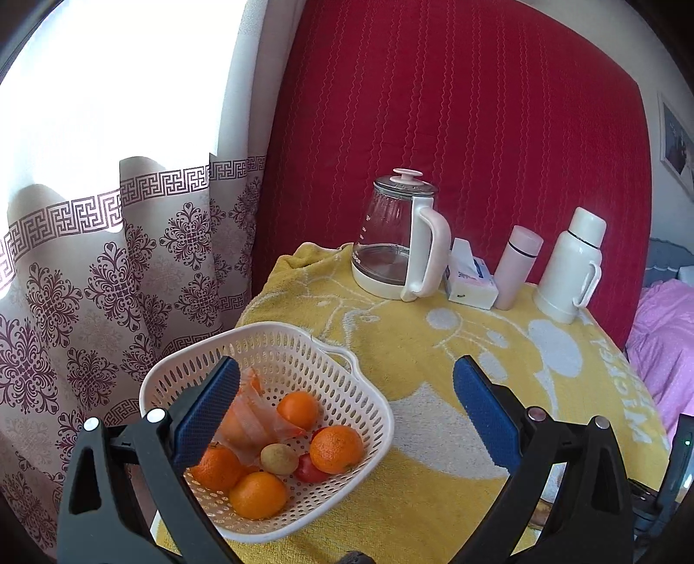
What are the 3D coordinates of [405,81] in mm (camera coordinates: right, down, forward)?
(202, -674, 685)

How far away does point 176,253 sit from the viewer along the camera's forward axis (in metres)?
0.48

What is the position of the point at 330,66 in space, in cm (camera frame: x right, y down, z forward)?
(-5.0, -75.9, 70.0)

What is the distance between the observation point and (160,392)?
0.17 meters

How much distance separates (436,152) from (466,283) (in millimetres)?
520

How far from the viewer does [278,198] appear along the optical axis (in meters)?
0.87

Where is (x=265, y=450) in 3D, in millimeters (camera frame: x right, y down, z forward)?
(-60, 125, 166)

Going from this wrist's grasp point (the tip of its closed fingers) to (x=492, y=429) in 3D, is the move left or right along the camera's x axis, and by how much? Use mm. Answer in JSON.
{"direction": "right", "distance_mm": 50}

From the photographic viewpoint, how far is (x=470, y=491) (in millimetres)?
173

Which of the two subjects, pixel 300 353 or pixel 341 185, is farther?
pixel 341 185

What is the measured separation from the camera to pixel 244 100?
0.54m

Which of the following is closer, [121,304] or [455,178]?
[121,304]

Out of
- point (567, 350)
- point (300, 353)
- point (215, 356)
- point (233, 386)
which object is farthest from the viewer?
point (567, 350)

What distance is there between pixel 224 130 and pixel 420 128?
1.920 feet

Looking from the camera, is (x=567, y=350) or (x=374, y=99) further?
(x=374, y=99)

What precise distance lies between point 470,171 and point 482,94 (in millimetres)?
308

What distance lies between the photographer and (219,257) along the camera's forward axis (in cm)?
69.7

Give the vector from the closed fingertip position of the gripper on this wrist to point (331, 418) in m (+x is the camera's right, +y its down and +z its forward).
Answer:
(-0.012, 0.089, 0.094)

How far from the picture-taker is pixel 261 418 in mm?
182

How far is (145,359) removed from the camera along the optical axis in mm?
355

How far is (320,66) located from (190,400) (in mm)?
1024

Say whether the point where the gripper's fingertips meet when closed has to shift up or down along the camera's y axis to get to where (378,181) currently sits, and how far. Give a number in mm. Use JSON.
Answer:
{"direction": "up", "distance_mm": 196}

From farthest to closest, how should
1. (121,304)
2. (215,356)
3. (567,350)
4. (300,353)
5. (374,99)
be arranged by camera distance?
(374,99), (567,350), (121,304), (300,353), (215,356)

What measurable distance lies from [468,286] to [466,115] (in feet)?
2.11

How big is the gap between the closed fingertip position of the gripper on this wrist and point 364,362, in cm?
18.7

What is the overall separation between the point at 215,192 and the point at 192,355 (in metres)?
0.55

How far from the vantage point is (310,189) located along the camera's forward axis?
0.84m
